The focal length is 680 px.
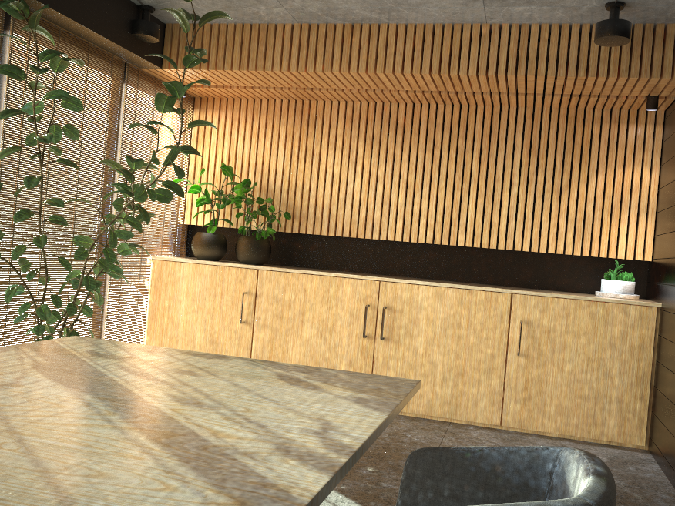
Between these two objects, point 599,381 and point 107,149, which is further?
point 107,149

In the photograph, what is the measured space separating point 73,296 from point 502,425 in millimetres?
3855

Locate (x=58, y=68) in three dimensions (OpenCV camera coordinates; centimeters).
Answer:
(-203, -135, 503)

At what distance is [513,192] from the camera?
673 centimetres

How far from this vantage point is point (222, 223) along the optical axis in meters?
7.55

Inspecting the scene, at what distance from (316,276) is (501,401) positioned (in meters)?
2.07

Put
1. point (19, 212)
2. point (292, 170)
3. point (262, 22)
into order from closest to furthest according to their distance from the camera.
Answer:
point (19, 212) < point (262, 22) < point (292, 170)

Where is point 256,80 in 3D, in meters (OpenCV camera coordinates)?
(-0.78, -1.67, 6.63)

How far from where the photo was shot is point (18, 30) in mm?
5066

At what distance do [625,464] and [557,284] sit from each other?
1.98m

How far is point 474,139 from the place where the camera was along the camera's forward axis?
7040mm

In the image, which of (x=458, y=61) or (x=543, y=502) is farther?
(x=458, y=61)

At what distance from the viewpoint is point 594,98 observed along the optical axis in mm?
6166

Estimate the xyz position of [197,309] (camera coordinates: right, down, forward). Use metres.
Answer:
(-1.41, 0.57, 6.94)

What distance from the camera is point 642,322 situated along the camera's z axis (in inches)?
230

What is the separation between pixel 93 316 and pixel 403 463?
3.13 meters

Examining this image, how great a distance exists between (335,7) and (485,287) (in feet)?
9.06

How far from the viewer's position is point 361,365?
6.48 meters

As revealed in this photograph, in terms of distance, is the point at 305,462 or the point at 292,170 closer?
the point at 305,462

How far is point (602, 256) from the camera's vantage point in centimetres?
649

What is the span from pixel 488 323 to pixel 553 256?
1.18 meters

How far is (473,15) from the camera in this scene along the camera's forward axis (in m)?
5.56

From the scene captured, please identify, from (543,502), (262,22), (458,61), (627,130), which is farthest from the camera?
(627,130)
